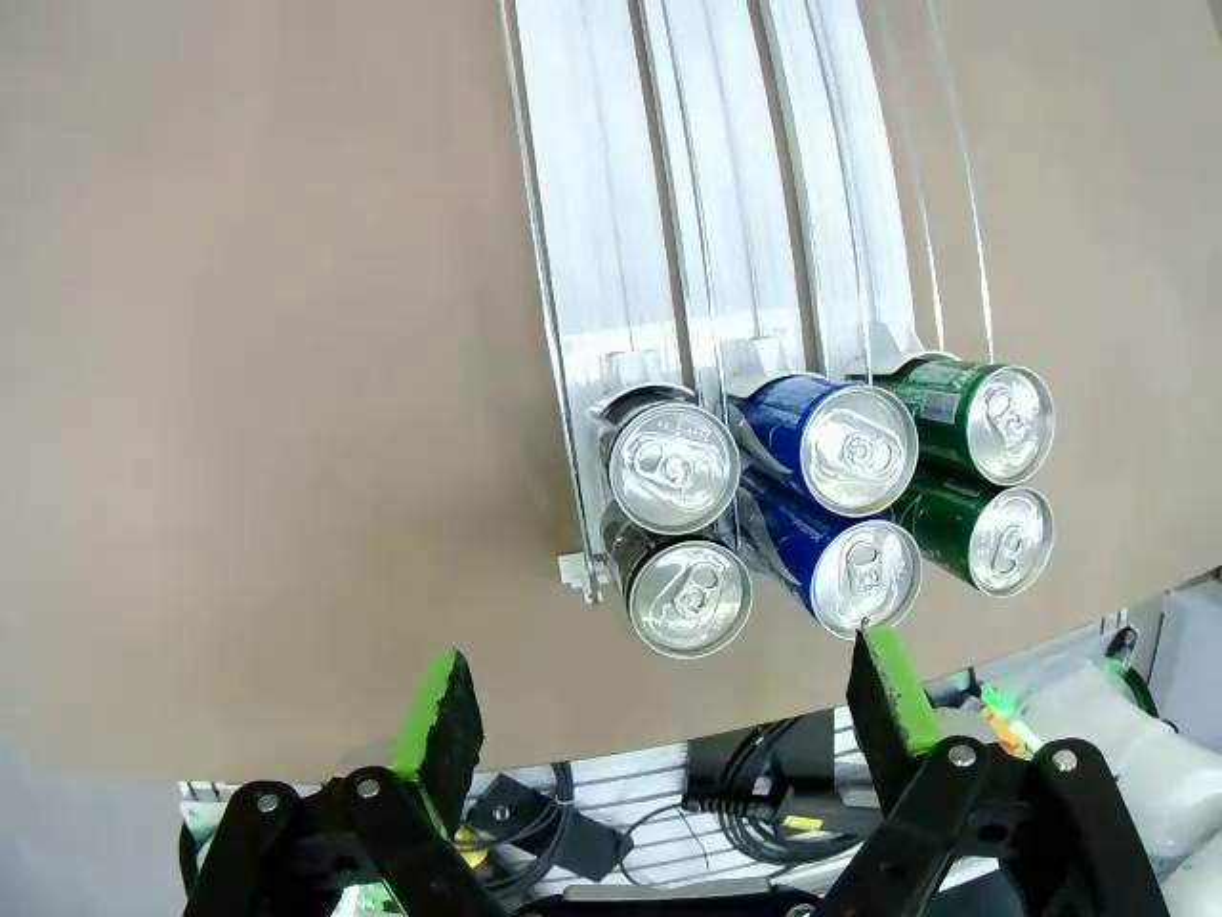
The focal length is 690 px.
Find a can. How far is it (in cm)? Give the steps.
Pixel: (837, 440)
Endpoints: (808, 497), (833, 382)
Size in pixels = sqrt((833 - 808)^2 + (497 - 382)^2) = 118 px
Physical size ≈ 4.6 cm
Depth = focal length * physical size / size in pixels = 690 * 4.6 / 118 = 26.9 cm
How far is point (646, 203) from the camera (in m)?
0.36
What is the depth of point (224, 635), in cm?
38.7
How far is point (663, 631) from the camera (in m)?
0.28
